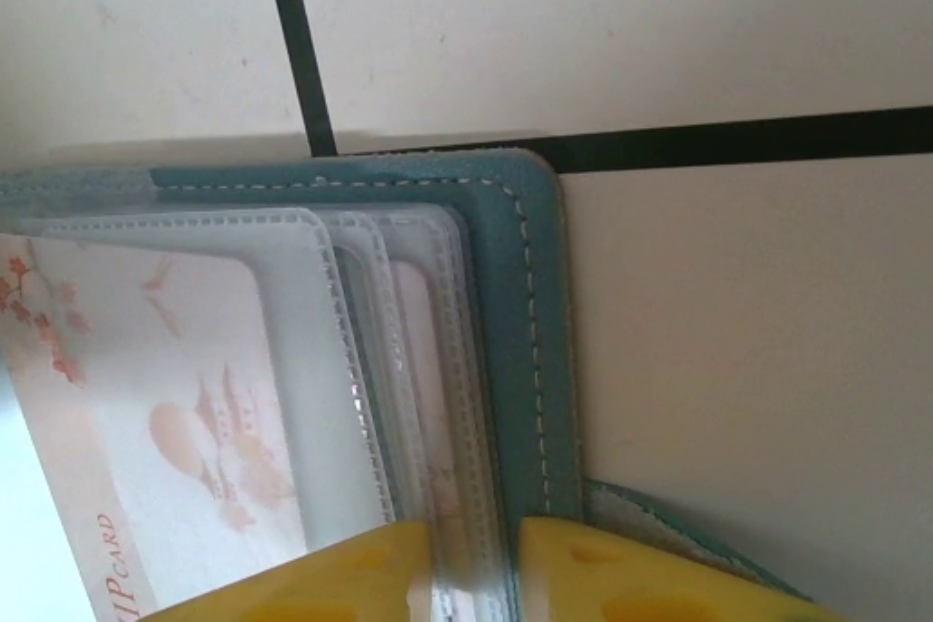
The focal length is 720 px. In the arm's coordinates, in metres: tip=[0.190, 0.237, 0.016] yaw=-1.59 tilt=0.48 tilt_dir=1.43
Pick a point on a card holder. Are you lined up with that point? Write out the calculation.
Card holder: at (518, 304)
Where the gripper would land: (478, 557)
Gap right in the image ≈ 0.004 m
Gap up in the image ≈ 0.036 m
Image right, in the arm's axes = (cos(yaw), sin(yaw)) = (cos(-1.59), sin(-1.59)) = (-0.019, -1.000)
Image up, in the arm's axes = (-sin(yaw), cos(yaw)) = (1.000, -0.019)
Move = gap right · image right + gap up · image up = 0.004 · (-0.019, -1.000) + 0.036 · (1.000, -0.019) = (0.036, -0.005) m
Target = tip + move = (0.190, 0.237) + (0.036, -0.005) = (0.226, 0.232) m
Distance to move = √(0.036² + (-0.005)²) = 0.036 m
Lined up (within 0.02 m)? 0.036 ≥ 0.02, so no
